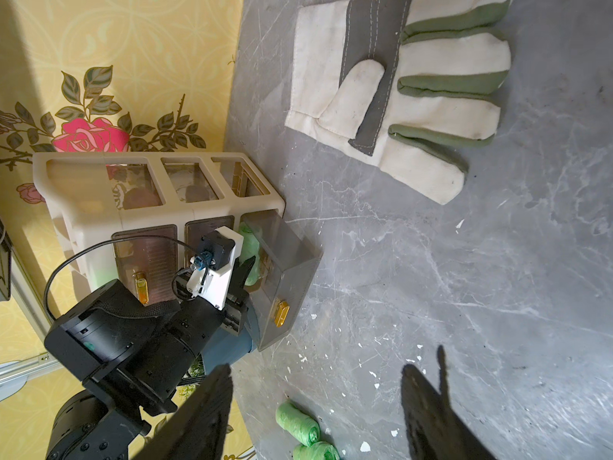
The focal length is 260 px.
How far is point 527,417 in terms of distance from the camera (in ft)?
0.669

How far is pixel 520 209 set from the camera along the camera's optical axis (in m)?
0.187

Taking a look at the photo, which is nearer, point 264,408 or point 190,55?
point 190,55

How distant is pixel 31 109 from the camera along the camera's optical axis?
412mm

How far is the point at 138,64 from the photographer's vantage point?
1.453 feet

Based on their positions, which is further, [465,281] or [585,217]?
[465,281]

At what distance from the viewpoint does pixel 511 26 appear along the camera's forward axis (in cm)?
17.5

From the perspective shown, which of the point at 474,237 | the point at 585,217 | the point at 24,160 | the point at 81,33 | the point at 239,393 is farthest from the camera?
the point at 239,393

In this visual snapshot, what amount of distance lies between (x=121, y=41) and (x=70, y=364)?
0.437 metres

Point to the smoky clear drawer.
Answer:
(290, 275)

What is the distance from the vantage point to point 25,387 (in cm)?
74.4

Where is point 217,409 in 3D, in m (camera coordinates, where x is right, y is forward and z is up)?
(-0.029, 0.084, -0.054)

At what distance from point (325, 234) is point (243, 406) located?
680mm

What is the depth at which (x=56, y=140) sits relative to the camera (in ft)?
1.483

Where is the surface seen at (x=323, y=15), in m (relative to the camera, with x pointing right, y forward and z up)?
(0.020, 0.295, 0.227)

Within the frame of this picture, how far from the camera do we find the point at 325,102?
31.1cm

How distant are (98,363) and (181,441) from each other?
0.761 ft

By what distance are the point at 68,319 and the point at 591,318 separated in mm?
394
